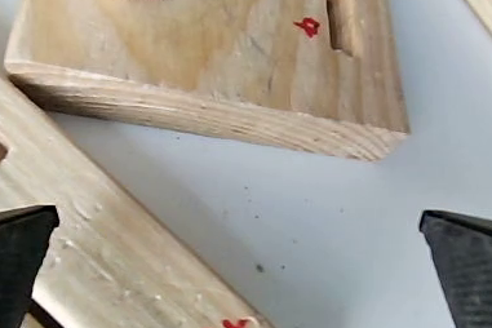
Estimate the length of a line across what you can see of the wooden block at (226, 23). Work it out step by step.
True size ≈ 14.9 cm
Opposite edges: (16, 23), (390, 23)
Size in the image = 390 − 16 = 374 px
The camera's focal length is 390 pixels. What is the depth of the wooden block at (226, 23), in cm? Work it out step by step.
Depth = focal length × true size / size in the image = 390 × 14.9 / 374 = 15.5 cm
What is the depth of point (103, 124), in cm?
14.2
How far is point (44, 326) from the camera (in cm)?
11.0
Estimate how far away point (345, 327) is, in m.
0.144
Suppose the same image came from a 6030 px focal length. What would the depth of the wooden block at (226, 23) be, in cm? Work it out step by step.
Depth = focal length × true size / size in the image = 6030 × 14.9 / 374 = 240.2 cm
